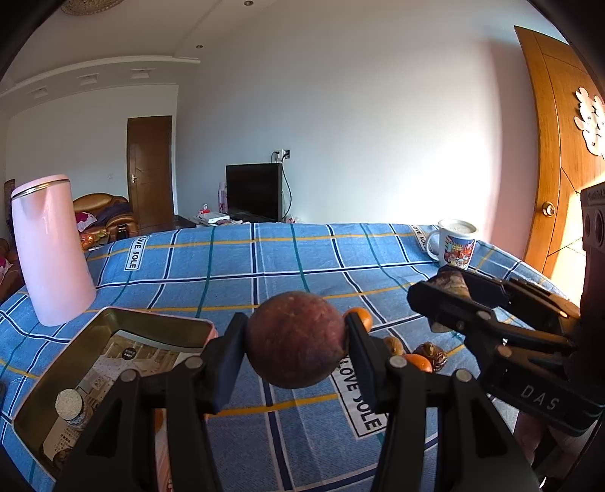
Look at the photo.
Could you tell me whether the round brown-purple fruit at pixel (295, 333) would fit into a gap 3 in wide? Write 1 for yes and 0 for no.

1

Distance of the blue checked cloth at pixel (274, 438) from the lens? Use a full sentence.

Seen from the camera, the blue checked cloth at pixel (274, 438) lies at a depth of 5.3 in.

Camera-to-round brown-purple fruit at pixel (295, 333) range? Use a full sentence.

The image puts the round brown-purple fruit at pixel (295, 333) at a depth of 3.6 in.

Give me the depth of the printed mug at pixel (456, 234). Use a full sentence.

From the lens, the printed mug at pixel (456, 234) is about 14.8 in away.

